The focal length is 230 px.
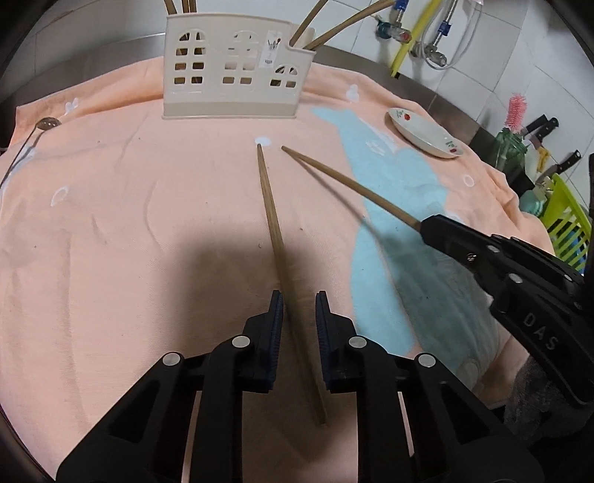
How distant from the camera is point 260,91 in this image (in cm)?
24.6

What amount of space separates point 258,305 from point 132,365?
0.274 ft

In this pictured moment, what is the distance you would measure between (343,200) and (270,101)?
0.178 m

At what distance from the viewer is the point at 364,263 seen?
0.168 m

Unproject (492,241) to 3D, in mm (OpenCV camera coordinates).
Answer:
(108, 1, 93)

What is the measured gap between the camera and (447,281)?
0.594ft

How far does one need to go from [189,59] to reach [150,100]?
132 millimetres

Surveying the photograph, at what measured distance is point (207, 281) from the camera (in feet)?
0.417

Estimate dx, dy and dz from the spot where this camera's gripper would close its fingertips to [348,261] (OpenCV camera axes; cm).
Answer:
(3.6, -1.9, 3.4)

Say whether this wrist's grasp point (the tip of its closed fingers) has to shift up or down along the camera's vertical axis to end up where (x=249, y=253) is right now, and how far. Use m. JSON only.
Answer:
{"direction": "up", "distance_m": 0.026}

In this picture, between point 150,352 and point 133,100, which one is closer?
point 150,352

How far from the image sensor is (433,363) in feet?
0.197

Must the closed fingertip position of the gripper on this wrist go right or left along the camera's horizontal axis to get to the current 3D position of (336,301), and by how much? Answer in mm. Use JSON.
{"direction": "right", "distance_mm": 24}

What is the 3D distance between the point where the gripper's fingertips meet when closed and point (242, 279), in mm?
36

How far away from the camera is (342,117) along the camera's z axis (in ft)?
1.174

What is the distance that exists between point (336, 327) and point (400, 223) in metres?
0.157

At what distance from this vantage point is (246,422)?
0.280ft

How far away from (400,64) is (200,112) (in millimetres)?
459

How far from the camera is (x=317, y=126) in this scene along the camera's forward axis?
302mm

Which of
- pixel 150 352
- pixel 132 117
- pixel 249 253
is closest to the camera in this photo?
pixel 150 352

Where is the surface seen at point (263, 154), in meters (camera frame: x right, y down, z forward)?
(-0.036, -0.088, 0.221)

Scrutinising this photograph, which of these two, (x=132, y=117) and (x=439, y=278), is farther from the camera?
(x=132, y=117)

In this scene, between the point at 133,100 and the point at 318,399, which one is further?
the point at 133,100

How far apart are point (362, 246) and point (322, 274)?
4.8 centimetres

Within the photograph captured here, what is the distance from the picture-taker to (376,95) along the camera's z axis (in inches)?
16.24

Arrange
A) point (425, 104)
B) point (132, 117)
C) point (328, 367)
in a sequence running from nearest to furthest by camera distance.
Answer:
point (328, 367), point (132, 117), point (425, 104)

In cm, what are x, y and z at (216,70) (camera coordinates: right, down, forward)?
(-9.7, -19.9, 20.1)
